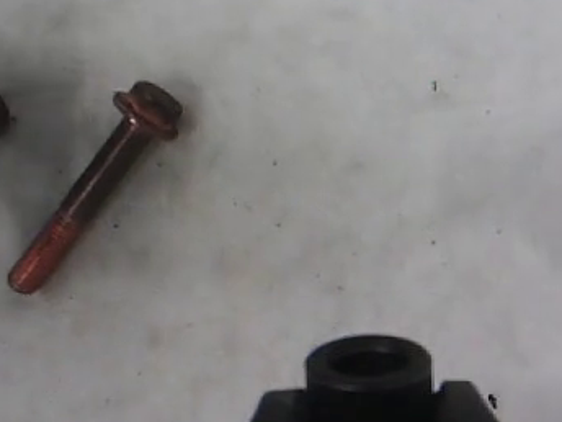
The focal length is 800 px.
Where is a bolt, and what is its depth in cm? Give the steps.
Pixel: (151, 110)
Endpoints: (24, 252), (165, 93)
Size in pixels = √((165 − 24)² + (252 − 93)²) = 213 px
Physical size ≈ 6.0 cm
Distance from the camera = focal length × physical size / size in pixels = 800 × 6.0 / 213 = 22.5 cm
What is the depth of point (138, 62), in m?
0.217
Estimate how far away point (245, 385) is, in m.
0.211
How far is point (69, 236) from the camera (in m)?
0.224
